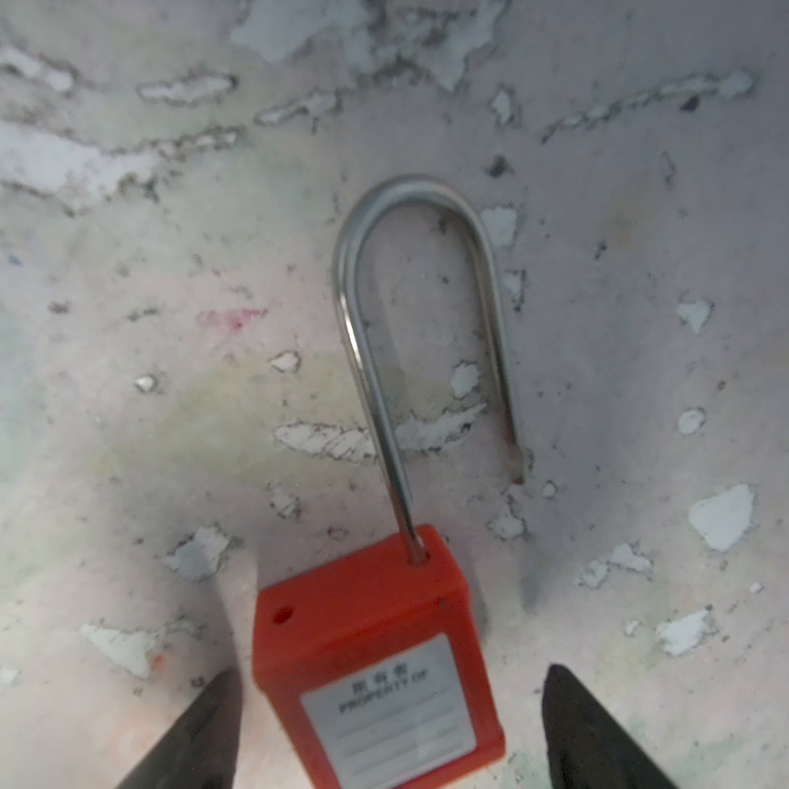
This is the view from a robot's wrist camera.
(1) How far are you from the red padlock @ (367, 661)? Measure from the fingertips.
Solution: approx 2.1 cm
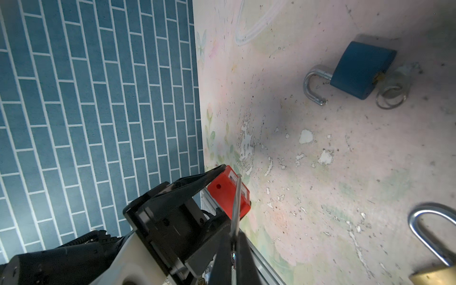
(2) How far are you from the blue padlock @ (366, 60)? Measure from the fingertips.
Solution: approx 17.2 cm
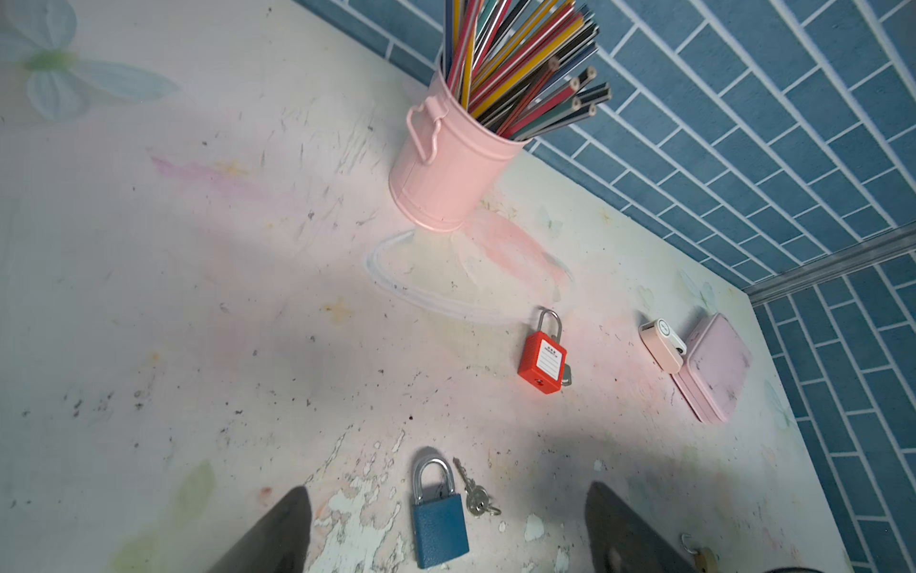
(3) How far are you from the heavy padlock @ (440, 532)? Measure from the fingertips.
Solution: approx 15.3 cm
